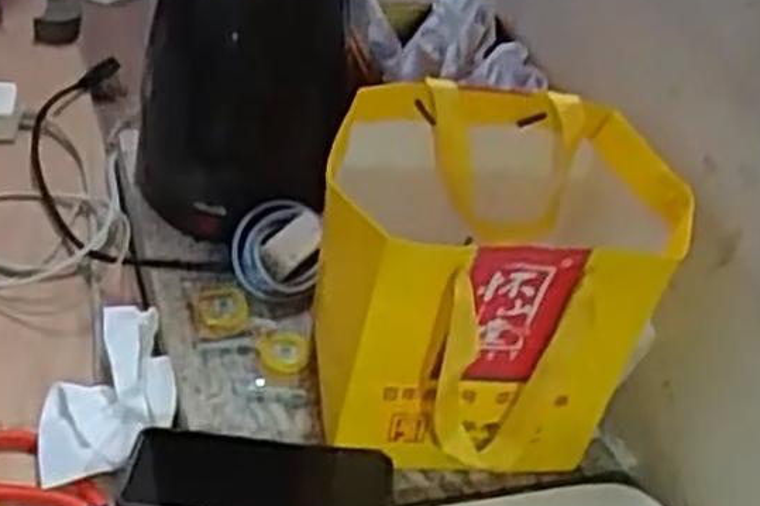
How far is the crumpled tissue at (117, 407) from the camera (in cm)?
75.0
